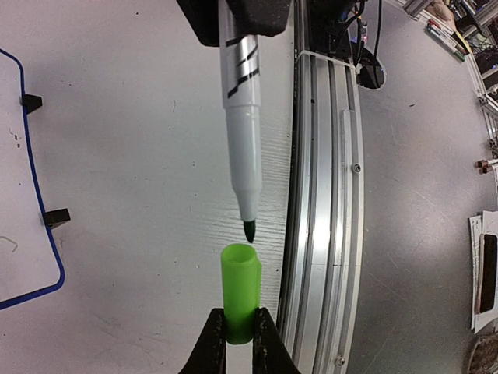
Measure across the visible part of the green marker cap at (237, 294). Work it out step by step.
Real size ≈ 1.2 cm
Edges: (222, 294), (261, 294)
Apparent size = 261 − 222 = 39 px
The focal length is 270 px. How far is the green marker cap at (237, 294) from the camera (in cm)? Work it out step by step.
Depth = focal length × real size / apparent size = 270 × 1.2 / 39 = 8.3 cm
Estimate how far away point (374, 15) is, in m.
0.430
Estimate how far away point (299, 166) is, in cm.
31.2
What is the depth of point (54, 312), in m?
0.218
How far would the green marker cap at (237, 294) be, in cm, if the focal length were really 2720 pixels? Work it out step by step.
Depth = focal length × real size / apparent size = 2720 × 1.2 / 39 = 83.7 cm
